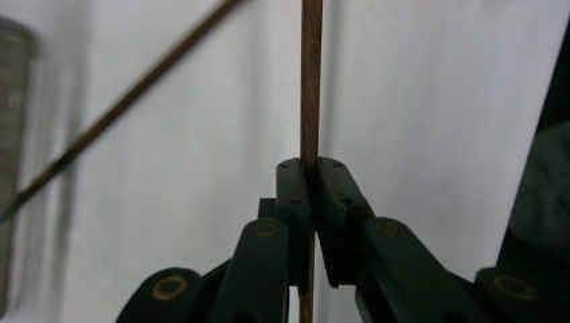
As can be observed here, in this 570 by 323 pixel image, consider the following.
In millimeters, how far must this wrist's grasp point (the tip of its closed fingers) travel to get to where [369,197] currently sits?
44

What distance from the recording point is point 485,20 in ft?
0.43

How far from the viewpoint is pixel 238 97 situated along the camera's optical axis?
5.48 inches

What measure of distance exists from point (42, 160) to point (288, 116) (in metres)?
0.12

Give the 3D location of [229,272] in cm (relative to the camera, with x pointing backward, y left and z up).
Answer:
(-5.6, 1.1, -2.1)

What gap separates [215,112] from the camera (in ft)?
0.46

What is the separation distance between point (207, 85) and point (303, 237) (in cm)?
9.5

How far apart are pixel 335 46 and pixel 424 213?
91 millimetres

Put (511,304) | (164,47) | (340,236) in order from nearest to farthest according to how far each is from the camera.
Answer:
(511,304) → (340,236) → (164,47)

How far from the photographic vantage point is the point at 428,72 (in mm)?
136

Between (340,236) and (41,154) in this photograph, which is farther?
(41,154)

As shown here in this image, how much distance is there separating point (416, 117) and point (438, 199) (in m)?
0.04

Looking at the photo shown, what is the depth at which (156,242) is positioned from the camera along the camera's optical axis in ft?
0.48

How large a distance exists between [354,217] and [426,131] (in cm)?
8.7

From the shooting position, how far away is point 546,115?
137 millimetres

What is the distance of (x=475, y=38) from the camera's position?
13.4 cm

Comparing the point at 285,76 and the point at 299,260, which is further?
the point at 285,76

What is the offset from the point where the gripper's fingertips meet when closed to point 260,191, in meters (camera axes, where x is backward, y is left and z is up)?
(-0.030, 0.022, -0.007)

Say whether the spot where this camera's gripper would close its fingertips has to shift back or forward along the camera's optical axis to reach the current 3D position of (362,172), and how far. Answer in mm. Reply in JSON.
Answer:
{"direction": "forward", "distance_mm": 28}

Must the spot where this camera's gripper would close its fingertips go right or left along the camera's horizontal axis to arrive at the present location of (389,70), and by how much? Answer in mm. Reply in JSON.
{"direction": "right", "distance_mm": 39}

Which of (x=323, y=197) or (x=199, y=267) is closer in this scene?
(x=323, y=197)

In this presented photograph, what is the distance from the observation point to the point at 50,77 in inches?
5.51

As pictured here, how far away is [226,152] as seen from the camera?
0.467 feet

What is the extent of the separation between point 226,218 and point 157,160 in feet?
0.14

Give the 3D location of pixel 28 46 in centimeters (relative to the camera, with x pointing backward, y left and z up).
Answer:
(-13.3, 11.8, 5.3)

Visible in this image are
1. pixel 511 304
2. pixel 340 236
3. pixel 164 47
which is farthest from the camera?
pixel 164 47

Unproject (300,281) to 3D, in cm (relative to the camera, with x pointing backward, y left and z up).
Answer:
(-7.6, -0.4, -3.1)
